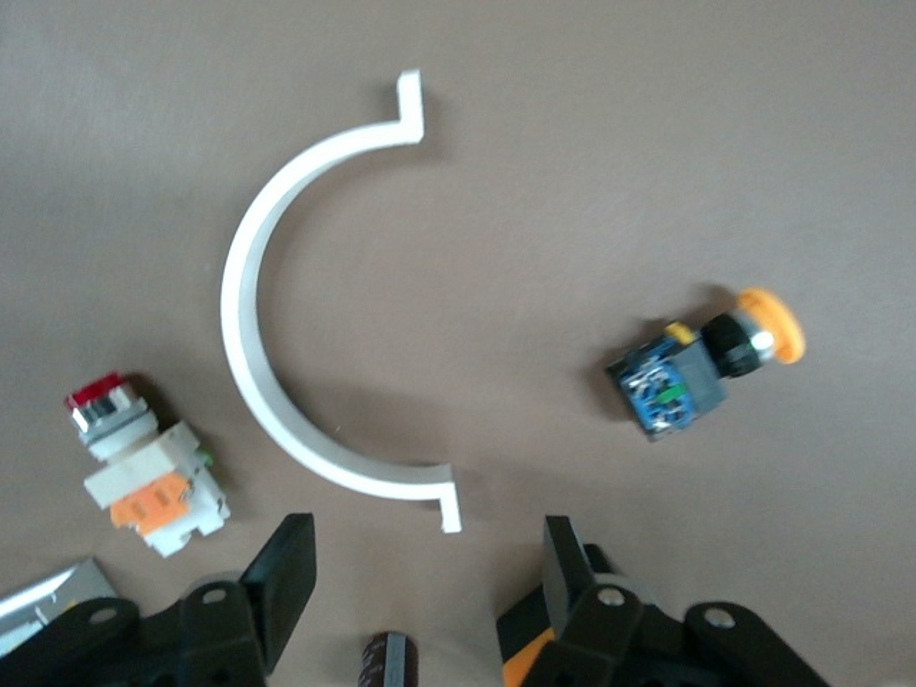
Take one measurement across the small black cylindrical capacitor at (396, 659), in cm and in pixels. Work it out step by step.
Real size ≈ 2.9 cm
Opposite edges: (361, 659), (418, 659)
Size in pixels = 418 - 361 = 57 px
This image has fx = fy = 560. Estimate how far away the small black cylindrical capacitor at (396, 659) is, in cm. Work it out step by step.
Distance from the camera = focal length × real size / size in pixels = 560 × 2.9 / 57 = 28.5 cm
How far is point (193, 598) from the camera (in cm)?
11.1
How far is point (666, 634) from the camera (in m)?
0.108
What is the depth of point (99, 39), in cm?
22.7
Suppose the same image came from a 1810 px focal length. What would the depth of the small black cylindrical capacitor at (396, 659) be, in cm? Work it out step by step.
Distance from the camera = focal length × real size / size in pixels = 1810 × 2.9 / 57 = 92.1 cm
